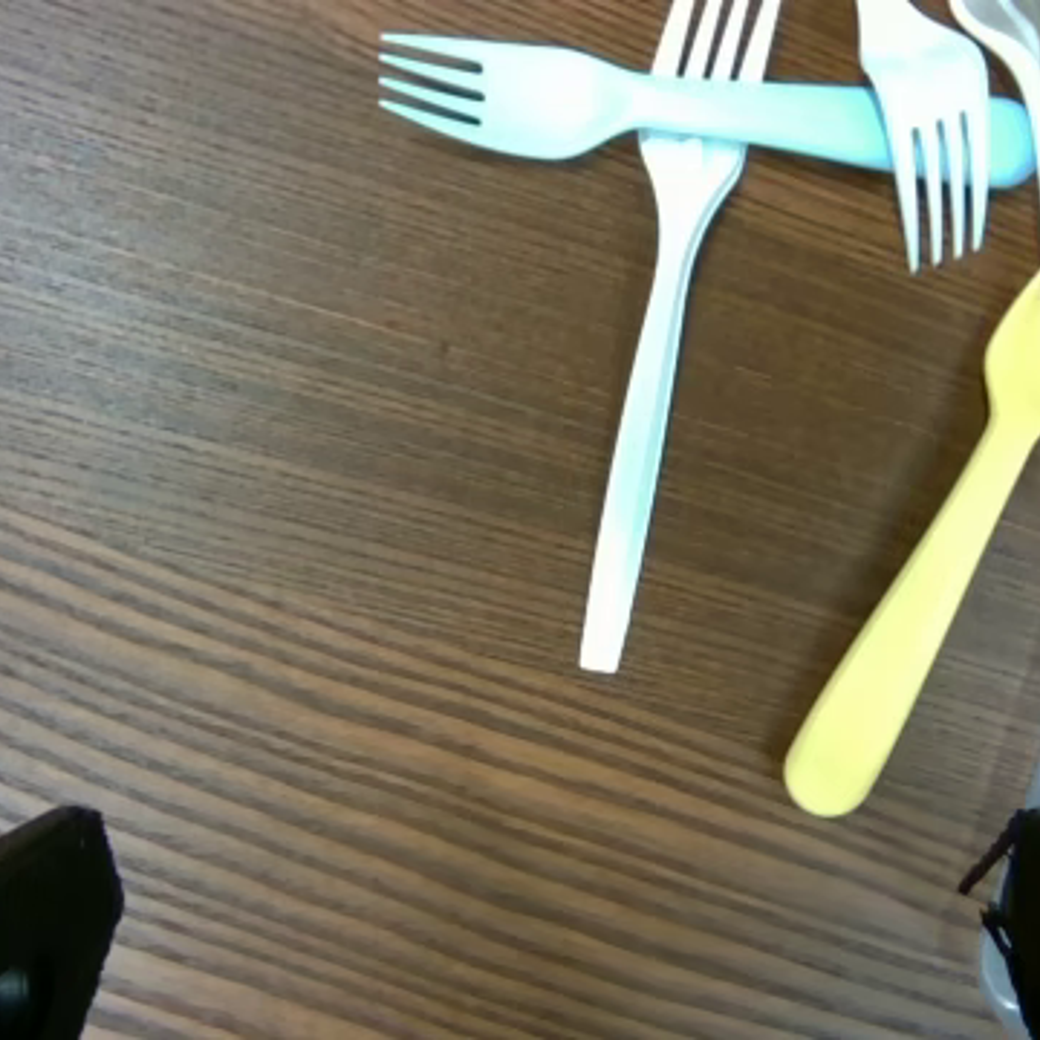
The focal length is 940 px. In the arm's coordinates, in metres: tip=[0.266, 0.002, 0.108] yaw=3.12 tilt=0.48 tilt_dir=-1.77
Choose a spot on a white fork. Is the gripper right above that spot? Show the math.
White fork: pixel (651, 377)
Going straight down, the gripper lands at: (510, 676)
Offset right in the image ≈ 0.032 m
Offset up in the image ≈ 0.070 m
Image right, in the arm's axes = (cos(yaw), sin(yaw)) = (cos(3.12), sin(3.12)) = (-1.000, 0.022)
Image up, in the arm's axes = (-sin(yaw), cos(yaw)) = (-0.022, -1.000)
Move = offset right × image right + offset up × image up = 0.032 × (-1.000, 0.022) + 0.070 × (-0.022, -1.000) = (-0.034, -0.069) m
Target = tip + move = (0.266, 0.002) + (-0.034, -0.069) = (0.232, -0.067) m
Distance to move = √((-0.034)² + (-0.069)²) = 0.077 m
Lined up (within 0.02 m)? 0.077 ≥ 0.02, so no
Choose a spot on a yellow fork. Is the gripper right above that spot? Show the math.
Yellow fork: pixel (954, 564)
Going straight down, the gripper lands at: (510, 676)
Offset right in the image ≈ 0.104 m
Offset up in the image ≈ 0.026 m
Image right, in the arm's axes = (cos(yaw), sin(yaw)) = (cos(3.12), sin(3.12)) = (-1.000, 0.022)
Image up, in the arm's axes = (-sin(yaw), cos(yaw)) = (-0.022, -1.000)
Move = offset right × image right + offset up × image up = 0.104 × (-1.000, 0.022) + 0.026 × (-0.022, -1.000) = (-0.105, -0.024) m
Target = tip + move = (0.266, 0.002) + (-0.105, -0.024) = (0.161, -0.022) m
Distance to move = √((-0.105)² + (-0.024)²) = 0.108 m
Lined up (within 0.02 m)? 0.108 ≥ 0.02, so no
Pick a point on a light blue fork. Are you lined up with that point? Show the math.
Light blue fork: pixel (709, 111)
Going straight down, the gripper lands at: (510, 676)
Offset right in the image ≈ 0.043 m
Offset up in the image ≈ 0.129 m
Image right, in the arm's axes = (cos(yaw), sin(yaw)) = (cos(3.12), sin(3.12)) = (-1.000, 0.022)
Image up, in the arm's axes = (-sin(yaw), cos(yaw)) = (-0.022, -1.000)
Move = offset right × image right + offset up × image up = 0.043 × (-1.000, 0.022) + 0.129 × (-0.022, -1.000) = (-0.046, -0.128) m
Target = tip + move = (0.266, 0.002) + (-0.046, -0.128) = (0.220, -0.126) m
Distance to move = √((-0.046)² + (-0.128)²) = 0.136 m
Lined up (within 0.02 m)? 0.136 ≥ 0.02, so no
